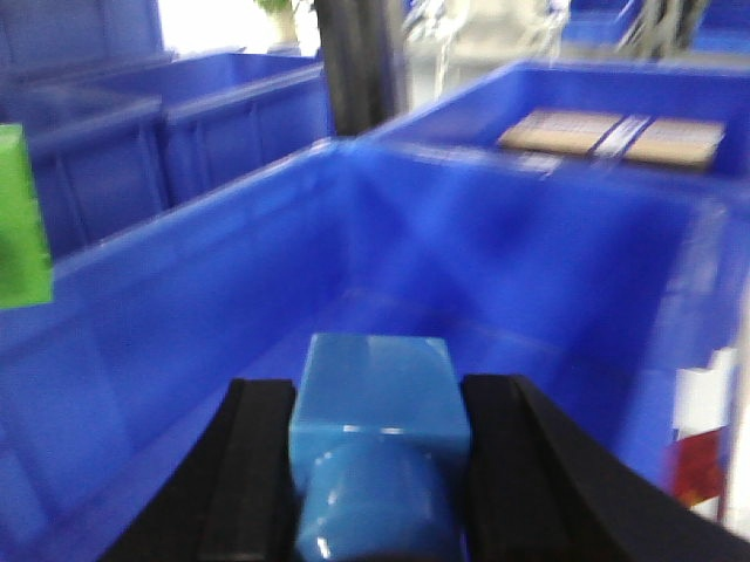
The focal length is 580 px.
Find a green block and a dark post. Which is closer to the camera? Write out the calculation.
Green block: pixel (20, 223), depth ≈ 21.5 cm
Dark post: pixel (359, 64), depth ≈ 78.2 cm
Comparison: 21.5 < 78.2
Closer: green block
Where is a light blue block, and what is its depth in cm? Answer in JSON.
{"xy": [381, 365], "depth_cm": 10.9}
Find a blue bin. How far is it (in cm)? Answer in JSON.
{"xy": [526, 258], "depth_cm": 49.5}
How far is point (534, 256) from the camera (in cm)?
48.9
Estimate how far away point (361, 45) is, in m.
0.762
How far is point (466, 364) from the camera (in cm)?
51.8
